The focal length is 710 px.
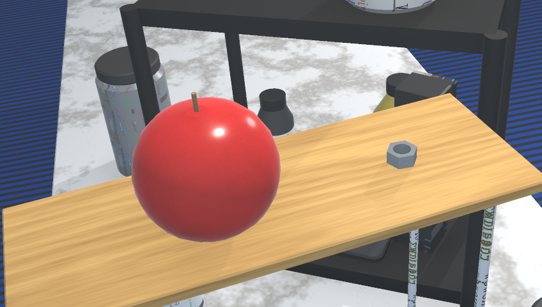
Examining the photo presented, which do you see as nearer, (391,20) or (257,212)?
(257,212)

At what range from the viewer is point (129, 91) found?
814mm

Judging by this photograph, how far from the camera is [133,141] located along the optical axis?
0.853m

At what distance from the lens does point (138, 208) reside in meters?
0.410

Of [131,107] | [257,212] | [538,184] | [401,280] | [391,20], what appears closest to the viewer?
[257,212]

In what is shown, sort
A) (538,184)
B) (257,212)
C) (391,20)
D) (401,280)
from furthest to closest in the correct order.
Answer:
(401,280) → (391,20) → (538,184) → (257,212)

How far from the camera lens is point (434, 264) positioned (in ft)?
2.312

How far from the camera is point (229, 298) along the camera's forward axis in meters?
0.714

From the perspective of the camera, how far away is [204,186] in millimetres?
336

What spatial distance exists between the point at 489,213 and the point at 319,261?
1.082 feet

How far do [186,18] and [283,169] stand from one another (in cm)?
23.0

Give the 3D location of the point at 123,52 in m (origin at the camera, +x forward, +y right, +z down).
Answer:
(0.853, -0.177, -0.121)

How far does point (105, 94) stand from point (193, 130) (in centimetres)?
50.9

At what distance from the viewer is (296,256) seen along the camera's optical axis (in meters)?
0.367

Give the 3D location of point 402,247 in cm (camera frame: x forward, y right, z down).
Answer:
(72.9, 13.4, 9.6)

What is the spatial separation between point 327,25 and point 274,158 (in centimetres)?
23.1

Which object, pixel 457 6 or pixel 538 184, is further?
pixel 457 6

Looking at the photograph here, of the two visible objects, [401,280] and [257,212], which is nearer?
[257,212]

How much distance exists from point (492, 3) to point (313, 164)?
0.772 ft

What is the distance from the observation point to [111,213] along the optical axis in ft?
1.338

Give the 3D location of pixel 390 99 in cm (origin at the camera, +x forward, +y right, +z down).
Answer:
(73.8, 12.3, -5.6)

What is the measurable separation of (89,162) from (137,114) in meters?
0.144

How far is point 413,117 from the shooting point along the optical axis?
464 millimetres
